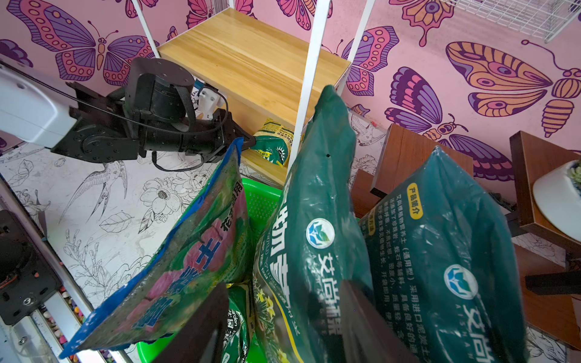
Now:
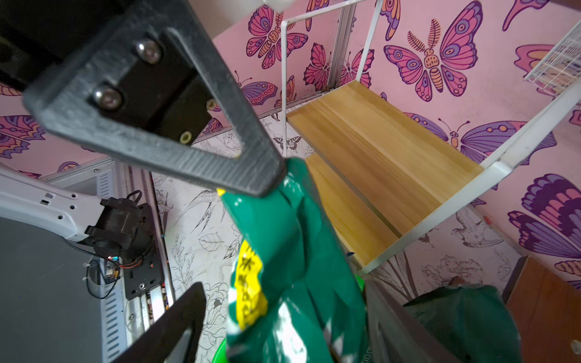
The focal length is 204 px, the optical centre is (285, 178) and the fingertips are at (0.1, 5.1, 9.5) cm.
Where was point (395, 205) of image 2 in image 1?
[284, 104]
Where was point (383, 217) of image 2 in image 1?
[278, 118]
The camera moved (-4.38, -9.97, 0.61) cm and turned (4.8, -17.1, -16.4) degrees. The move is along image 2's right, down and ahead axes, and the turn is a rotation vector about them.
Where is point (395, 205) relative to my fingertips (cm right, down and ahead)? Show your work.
Match in image 1: (284, 104)
Lens distortion: small, but non-square pixels can throw off triangulation
Depth by eye: about 29.9 cm
Right of the camera: about 16.1 cm
Down from the camera: about 3.8 cm
Offset = (right, down, depth) - fingertips = (16.1, 3.8, 29.9) - (0.1, 5.1, 9.5) = (16.0, -1.3, 20.4) cm
Would the fingertips close on that exact spot? no
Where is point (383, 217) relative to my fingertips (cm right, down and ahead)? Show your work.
Match in image 1: (278, 118)
Lens distortion: small, but non-square pixels can throw off triangulation
Depth by eye: about 29.3 cm
Right of the camera: about 14.1 cm
Down from the camera: about 5.3 cm
Offset = (right, down, depth) - fingertips = (14.1, 5.3, 29.3) - (0.1, 5.1, 9.5) = (14.0, 0.2, 19.8) cm
Would the fingertips close on that exact spot? no
